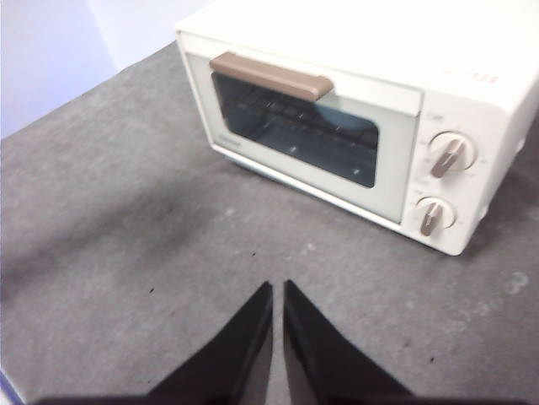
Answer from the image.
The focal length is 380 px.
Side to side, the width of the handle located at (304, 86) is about two centimetres.
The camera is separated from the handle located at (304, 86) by thirty-three centimetres.
